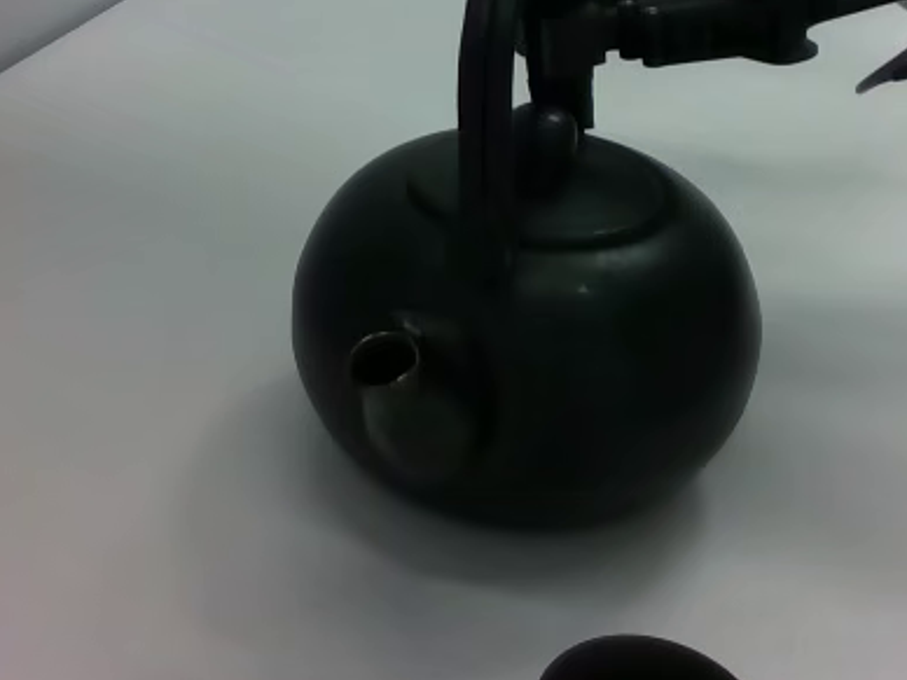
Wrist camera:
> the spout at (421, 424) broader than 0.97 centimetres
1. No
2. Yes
2
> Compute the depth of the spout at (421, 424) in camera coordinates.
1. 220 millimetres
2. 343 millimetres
2
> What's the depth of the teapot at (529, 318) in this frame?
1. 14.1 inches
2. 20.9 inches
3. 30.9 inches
1
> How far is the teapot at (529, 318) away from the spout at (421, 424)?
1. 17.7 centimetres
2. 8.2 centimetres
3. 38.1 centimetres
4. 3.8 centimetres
4
